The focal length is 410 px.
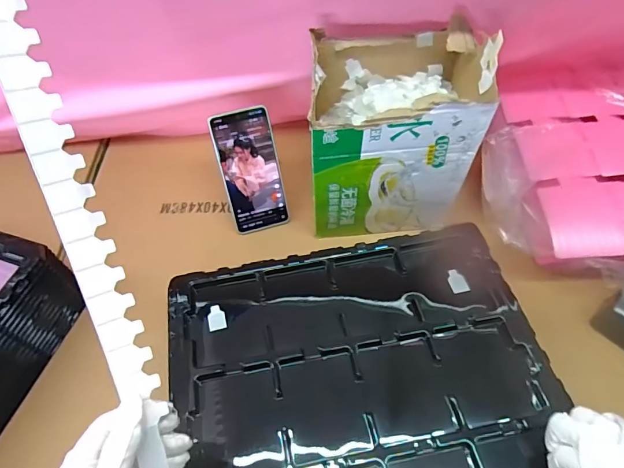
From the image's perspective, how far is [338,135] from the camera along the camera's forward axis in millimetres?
426

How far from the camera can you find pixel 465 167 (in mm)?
489

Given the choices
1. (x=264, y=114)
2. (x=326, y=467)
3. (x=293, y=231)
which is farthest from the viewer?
(x=293, y=231)

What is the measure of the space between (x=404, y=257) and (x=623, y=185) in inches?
10.79

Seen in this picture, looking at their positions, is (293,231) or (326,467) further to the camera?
(293,231)

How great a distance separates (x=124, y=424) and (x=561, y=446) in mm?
349

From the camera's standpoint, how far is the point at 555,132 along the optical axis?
1.787ft

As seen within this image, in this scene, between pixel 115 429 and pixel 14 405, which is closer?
pixel 115 429

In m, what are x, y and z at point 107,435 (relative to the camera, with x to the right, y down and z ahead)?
(-0.139, 0.138, 0.275)

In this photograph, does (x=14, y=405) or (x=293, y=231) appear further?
(x=293, y=231)

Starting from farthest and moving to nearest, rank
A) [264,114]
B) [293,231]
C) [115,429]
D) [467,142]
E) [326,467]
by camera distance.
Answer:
[293,231]
[264,114]
[467,142]
[326,467]
[115,429]

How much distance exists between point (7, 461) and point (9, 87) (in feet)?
1.400

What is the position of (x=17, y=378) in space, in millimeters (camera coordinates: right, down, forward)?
(-334, 164, 454)

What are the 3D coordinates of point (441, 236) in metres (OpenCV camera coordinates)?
(0.157, 0.002, 0.505)

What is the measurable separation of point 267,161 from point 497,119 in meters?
0.328

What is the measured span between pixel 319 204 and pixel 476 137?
19.3cm

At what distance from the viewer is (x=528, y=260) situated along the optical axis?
0.553 metres

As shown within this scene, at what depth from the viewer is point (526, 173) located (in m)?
0.525

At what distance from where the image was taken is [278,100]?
61.9cm

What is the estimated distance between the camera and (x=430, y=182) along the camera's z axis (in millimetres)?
503

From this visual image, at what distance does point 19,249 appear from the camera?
1.500ft

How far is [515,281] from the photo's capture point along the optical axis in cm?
55.5

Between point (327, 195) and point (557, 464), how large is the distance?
1.110 feet
